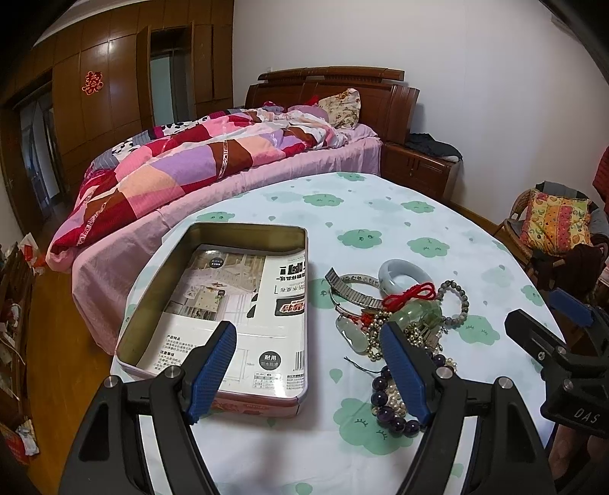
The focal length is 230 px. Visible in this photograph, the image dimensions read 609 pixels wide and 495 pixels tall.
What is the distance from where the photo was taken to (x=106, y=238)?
55.5 centimetres

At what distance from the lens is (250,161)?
36.66 inches

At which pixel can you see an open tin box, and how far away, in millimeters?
[213,316], 216 millimeters

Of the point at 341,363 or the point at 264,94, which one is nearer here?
the point at 341,363

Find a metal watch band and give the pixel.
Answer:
[353, 294]

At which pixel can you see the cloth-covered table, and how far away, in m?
[381, 213], 0.376 m

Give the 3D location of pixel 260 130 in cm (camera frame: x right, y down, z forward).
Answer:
(-25.4, -73.1, 112.8)

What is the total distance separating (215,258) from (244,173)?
0.74 meters

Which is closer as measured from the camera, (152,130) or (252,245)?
(252,245)

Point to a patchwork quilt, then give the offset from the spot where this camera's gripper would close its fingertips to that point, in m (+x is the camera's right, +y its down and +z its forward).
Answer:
[183, 168], offset (-0.463, -0.388, 0.608)

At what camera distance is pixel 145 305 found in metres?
0.17

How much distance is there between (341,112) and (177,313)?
1757mm

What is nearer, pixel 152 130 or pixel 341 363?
pixel 341 363

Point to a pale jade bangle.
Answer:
[404, 275]

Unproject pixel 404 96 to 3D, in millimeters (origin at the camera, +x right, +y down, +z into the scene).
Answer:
(709, -1212, 1279)

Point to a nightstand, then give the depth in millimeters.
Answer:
(419,168), 1343 millimeters

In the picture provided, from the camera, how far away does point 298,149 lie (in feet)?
3.68

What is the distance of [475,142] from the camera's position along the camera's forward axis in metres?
1.23

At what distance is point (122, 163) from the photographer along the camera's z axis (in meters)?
0.76

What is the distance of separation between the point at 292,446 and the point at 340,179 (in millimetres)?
459

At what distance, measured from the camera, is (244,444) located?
13.0cm

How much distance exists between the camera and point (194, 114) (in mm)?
2439

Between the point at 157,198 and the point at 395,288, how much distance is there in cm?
79.7
